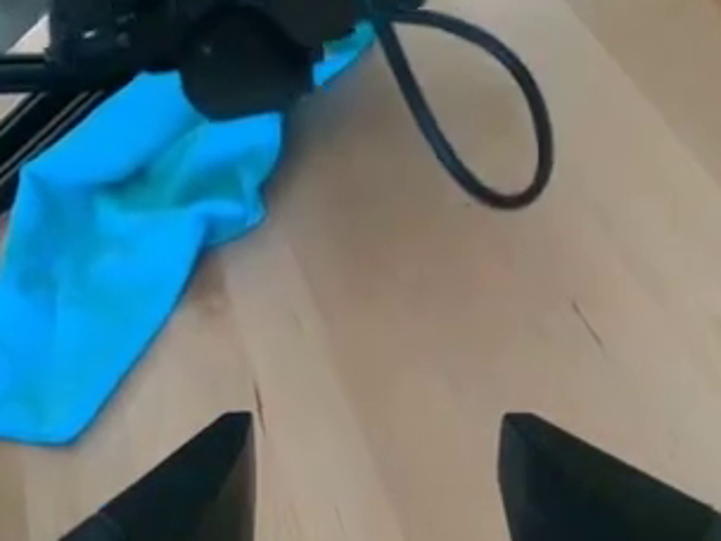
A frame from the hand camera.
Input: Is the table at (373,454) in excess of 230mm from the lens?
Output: Yes
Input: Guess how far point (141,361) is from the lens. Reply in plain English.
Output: Approximately 469mm.
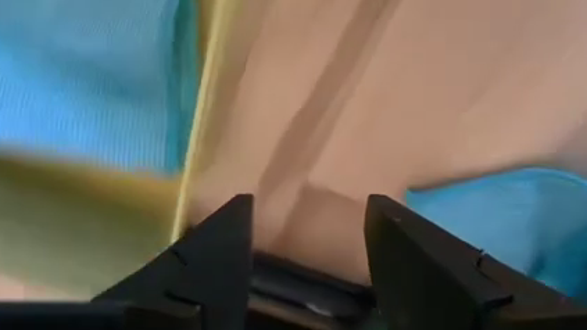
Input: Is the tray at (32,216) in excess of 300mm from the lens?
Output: No
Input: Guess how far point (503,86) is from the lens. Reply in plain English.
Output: Approximately 191mm.
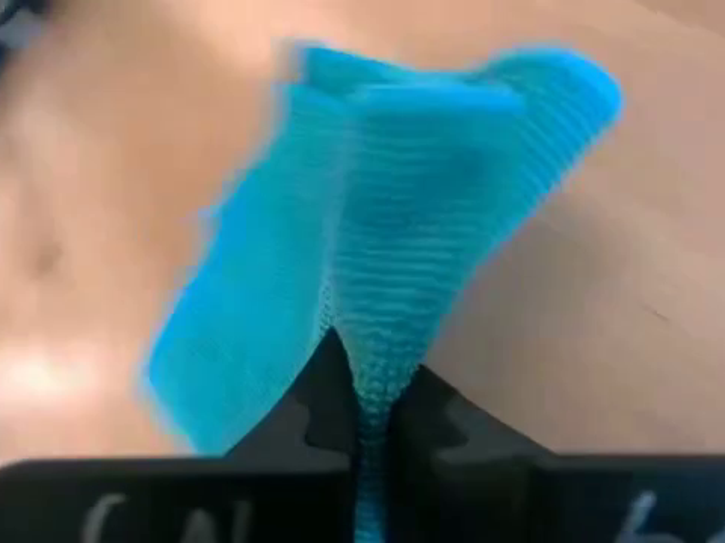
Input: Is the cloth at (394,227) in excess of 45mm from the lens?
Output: Yes
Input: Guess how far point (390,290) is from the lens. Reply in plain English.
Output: Approximately 91mm.
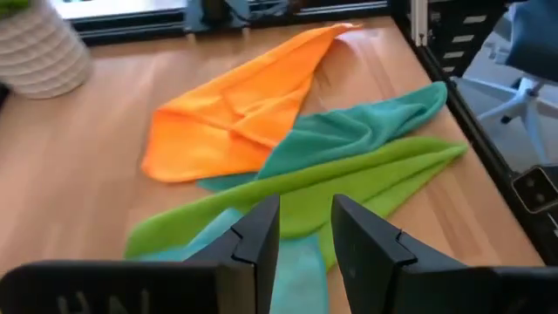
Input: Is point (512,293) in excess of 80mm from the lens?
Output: No
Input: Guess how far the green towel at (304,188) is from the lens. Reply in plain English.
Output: Approximately 352mm.
